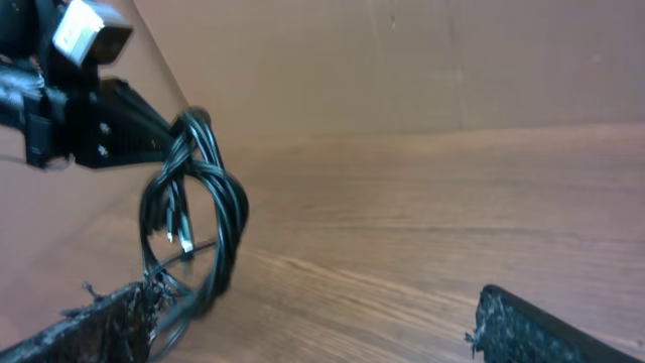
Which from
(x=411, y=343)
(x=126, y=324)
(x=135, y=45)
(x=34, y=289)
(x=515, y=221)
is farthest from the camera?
(x=135, y=45)

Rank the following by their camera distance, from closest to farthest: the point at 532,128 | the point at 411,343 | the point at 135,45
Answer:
the point at 411,343, the point at 532,128, the point at 135,45

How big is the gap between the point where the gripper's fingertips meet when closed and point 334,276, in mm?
373

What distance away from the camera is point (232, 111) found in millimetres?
967

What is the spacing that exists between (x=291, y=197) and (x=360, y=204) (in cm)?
15.5

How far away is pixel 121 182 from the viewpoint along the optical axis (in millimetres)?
971

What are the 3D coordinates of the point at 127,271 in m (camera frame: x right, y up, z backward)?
(-0.376, -0.179, -0.635)

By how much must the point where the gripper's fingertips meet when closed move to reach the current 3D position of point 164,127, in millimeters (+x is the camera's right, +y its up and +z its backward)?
(-133, 80, -185)

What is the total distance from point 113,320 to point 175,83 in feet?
3.75

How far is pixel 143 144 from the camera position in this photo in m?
0.27

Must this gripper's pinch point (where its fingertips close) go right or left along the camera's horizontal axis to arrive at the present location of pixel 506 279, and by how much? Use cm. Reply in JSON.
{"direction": "right", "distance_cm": 21.1}

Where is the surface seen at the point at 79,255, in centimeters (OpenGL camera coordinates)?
(-56.3, -17.7, -75.8)

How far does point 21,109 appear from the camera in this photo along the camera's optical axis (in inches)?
10.00

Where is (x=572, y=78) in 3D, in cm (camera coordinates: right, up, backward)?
(39.6, 15.9, -50.7)

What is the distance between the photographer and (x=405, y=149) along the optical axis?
65.5 cm

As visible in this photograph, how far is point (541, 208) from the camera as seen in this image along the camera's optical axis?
0.43 m

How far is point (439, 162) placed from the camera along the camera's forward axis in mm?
583

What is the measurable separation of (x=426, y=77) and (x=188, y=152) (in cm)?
53.0

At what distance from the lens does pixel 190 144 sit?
0.714 feet

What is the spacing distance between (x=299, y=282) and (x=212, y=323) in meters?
0.14

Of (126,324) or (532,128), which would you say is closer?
(126,324)

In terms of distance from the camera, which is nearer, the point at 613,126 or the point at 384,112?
the point at 613,126

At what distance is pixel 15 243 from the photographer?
0.78m

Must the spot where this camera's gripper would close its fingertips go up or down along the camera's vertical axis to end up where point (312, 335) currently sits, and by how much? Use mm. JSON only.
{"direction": "down", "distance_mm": 152}

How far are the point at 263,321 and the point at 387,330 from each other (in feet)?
0.55

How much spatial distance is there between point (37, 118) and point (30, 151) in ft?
0.09

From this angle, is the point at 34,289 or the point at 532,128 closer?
the point at 532,128
